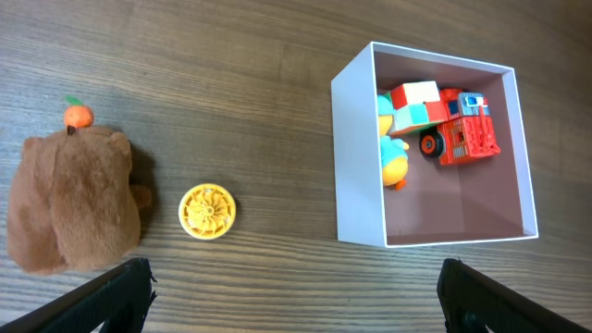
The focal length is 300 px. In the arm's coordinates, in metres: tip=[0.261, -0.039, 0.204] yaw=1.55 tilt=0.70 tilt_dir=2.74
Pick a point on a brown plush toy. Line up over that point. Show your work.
Brown plush toy: at (75, 203)
Where the gripper would land: (229, 238)
Offset right in the picture ≈ -0.109 m
Offset up in the picture ≈ 0.027 m
Picture right, in the arm's axes = (cos(yaw), sin(yaw)) = (cos(1.55), sin(1.55)) = (0.021, 1.000)
Picture up, in the arm's axes = (-sin(yaw), cos(yaw)) = (-1.000, 0.021)
Move = offset right × picture right + offset up × picture up = -0.109 × (0.021, 1.000) + 0.027 × (-1.000, 0.021) = (-0.029, -0.108) m
Goal = tip + move = (0.261, -0.039) + (-0.029, -0.108) = (0.232, -0.147) m
Length of the move = √((-0.029)² + (-0.108)²) = 0.112 m
Lined up to begin with (within 0.02 m)? 0.112 ≥ 0.02, so no
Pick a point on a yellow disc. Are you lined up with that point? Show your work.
Yellow disc: at (208, 206)
Where the gripper would land: (229, 238)
Offset right in the picture ≈ -0.023 m
Offset up in the picture ≈ 0.030 m
Picture right, in the arm's axes = (cos(yaw), sin(yaw)) = (cos(1.55), sin(1.55)) = (0.021, 1.000)
Picture up, in the arm's axes = (-sin(yaw), cos(yaw)) = (-1.000, 0.021)
Move = offset right × picture right + offset up × picture up = -0.023 × (0.021, 1.000) + 0.030 × (-1.000, 0.021) = (-0.030, -0.022) m
Goal = tip + move = (0.261, -0.039) + (-0.030, -0.022) = (0.231, -0.061) m
Length of the move = √((-0.030)² + (-0.022)²) = 0.037 m
Lined up (within 0.02 m)? 0.037 ≥ 0.02, so no
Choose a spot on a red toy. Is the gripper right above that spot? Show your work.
Red toy: at (459, 141)
Where the gripper would land: (229, 238)
Offset right in the picture ≈ 0.247 m
Offset up in the picture ≈ 0.108 m
Picture right, in the arm's axes = (cos(yaw), sin(yaw)) = (cos(1.55), sin(1.55)) = (0.021, 1.000)
Picture up, in the arm's axes = (-sin(yaw), cos(yaw)) = (-1.000, 0.021)
Move = offset right × picture right + offset up × picture up = 0.247 × (0.021, 1.000) + 0.108 × (-1.000, 0.021) = (-0.103, 0.249) m
Goal = tip + move = (0.261, -0.039) + (-0.103, 0.249) = (0.158, 0.210) m
Length of the move = √((-0.103)² + 0.249²) = 0.269 m
Lined up (within 0.02 m)? 0.269 ≥ 0.02, so no
